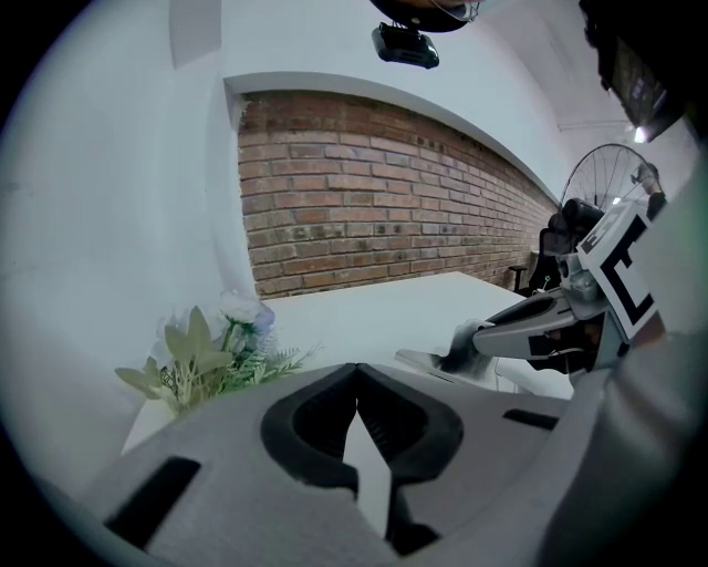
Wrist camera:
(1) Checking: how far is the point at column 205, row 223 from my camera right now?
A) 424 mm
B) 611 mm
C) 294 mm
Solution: C)
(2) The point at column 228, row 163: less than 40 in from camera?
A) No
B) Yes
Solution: B)
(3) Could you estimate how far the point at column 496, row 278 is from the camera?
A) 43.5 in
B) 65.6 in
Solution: A)
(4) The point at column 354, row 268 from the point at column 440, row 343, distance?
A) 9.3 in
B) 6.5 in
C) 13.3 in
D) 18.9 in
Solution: D)
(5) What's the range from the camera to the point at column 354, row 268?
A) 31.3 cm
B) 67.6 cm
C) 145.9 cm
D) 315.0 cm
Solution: B)
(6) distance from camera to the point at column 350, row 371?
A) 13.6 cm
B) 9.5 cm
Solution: B)
